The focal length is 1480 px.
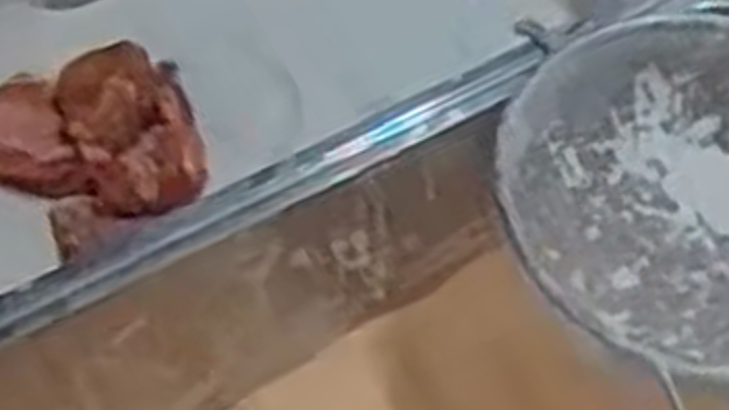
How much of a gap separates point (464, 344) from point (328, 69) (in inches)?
9.41

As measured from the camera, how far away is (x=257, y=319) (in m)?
0.806

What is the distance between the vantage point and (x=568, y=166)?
0.833 metres

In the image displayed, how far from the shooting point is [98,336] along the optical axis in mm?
741

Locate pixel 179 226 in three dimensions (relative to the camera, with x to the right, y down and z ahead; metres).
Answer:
(-0.091, 0.010, 0.746)

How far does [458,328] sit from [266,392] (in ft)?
0.372

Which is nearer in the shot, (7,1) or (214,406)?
(214,406)

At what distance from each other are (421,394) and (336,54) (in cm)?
26.5

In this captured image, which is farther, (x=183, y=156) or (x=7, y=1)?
(x=7, y=1)

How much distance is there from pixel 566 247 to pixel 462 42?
0.228 metres

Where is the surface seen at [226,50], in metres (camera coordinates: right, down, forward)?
(-0.092, -0.103, 0.999)

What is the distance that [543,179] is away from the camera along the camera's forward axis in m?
0.825

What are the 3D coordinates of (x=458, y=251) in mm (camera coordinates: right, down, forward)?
(55, 27, 867)

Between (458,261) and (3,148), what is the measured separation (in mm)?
278

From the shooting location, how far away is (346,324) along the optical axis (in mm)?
861

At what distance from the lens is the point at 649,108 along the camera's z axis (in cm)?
84.9

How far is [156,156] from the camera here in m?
0.898

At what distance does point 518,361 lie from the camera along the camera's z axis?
0.829 m

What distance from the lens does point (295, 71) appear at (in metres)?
0.996

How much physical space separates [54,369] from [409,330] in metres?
0.210
